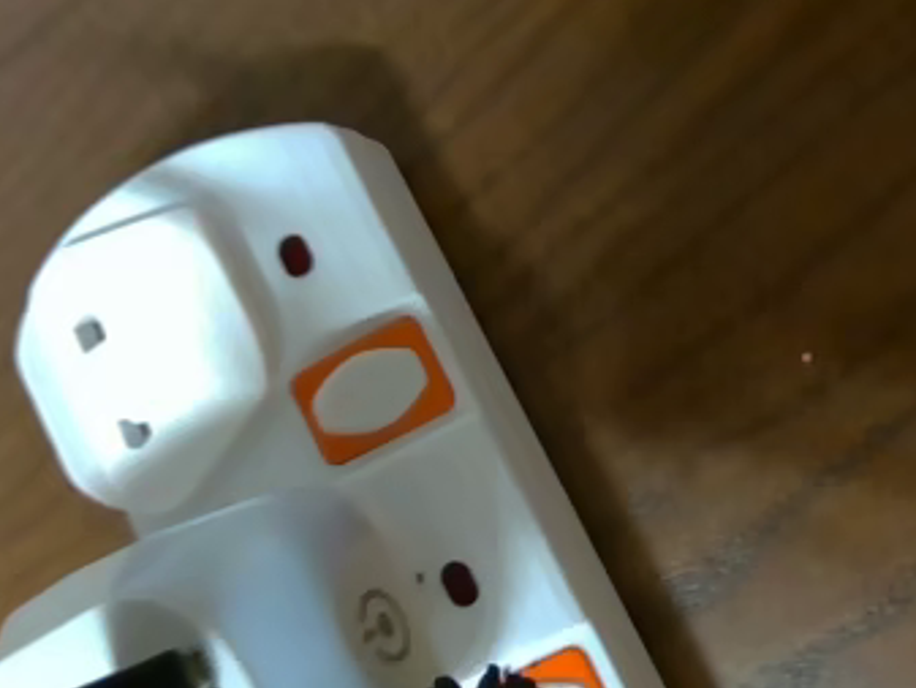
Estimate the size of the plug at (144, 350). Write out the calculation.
Real size ≈ 4.6 cm
Edges: (90, 231), (203, 481)
Size in pixels = √((203 − 90)² + (481 − 231)²) = 274 px
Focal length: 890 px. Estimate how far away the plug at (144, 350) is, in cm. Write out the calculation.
Depth = focal length × real size ÷ size in pixels = 890 × 4.6 ÷ 274 = 14.9 cm
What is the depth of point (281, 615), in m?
0.105
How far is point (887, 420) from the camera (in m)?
0.126
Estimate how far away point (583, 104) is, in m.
0.139
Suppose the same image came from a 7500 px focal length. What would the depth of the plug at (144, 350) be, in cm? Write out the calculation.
Depth = focal length × real size ÷ size in pixels = 7500 × 4.6 ÷ 274 = 125.9 cm
